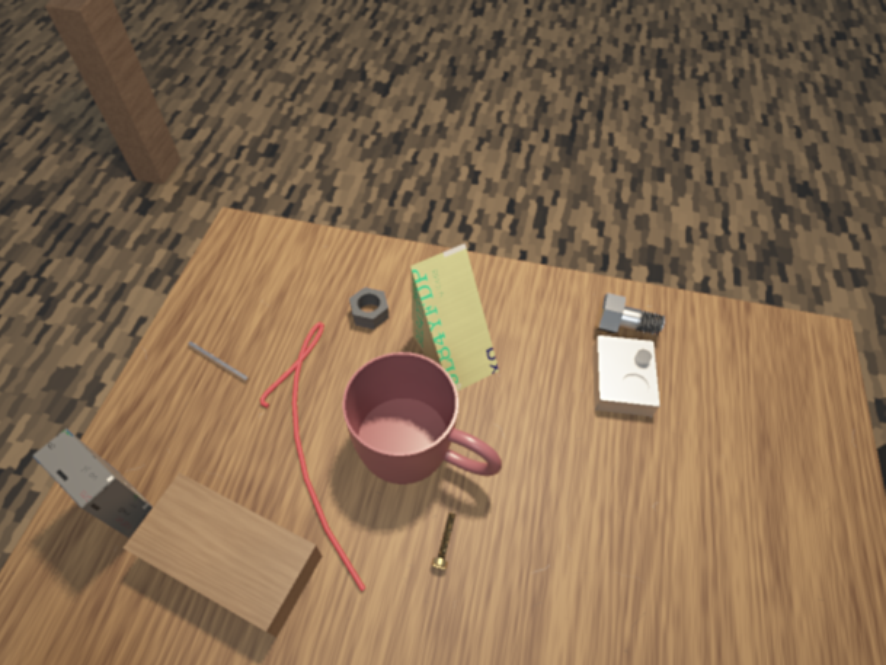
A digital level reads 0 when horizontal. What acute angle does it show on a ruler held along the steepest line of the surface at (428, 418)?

Approximately 1 degree.

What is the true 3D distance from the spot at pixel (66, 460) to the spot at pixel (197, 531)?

Approximately 9.5 cm.

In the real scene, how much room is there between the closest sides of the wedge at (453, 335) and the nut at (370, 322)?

Approximately 2.9 cm.

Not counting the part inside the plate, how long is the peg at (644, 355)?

Approximately 0.8 cm.

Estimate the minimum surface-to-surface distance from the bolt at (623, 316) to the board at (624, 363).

Approximately 0.8 cm.

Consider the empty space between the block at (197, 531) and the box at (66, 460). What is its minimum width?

Approximately 0.8 cm.

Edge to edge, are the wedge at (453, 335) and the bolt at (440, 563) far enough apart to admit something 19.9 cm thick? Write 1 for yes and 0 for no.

0

